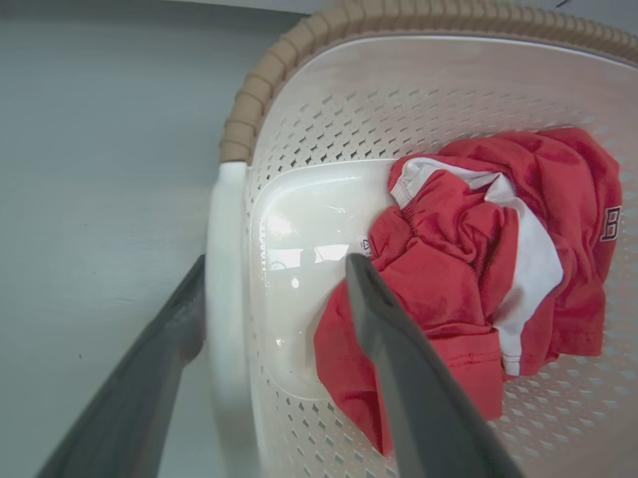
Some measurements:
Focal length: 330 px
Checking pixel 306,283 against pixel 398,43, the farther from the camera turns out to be pixel 306,283.
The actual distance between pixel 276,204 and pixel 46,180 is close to 16.4 centimetres.
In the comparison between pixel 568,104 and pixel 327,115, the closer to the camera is pixel 327,115.
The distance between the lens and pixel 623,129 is 22.6 centimetres.
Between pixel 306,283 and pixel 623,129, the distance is 22.9 centimetres.
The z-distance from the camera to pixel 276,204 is 23.7 centimetres.
